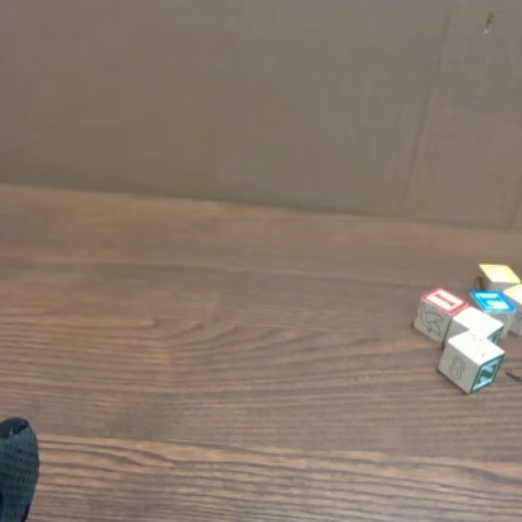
If someone blew on the pale cube near <442, 303> from the side facing away from the middle of the photo, which way would it drift in the image, right or left?
(A) left
(B) right
-> A
Which border of the frame, left or right, lies nearest the pale cube near <442, 303>?
(A) left
(B) right
-> B
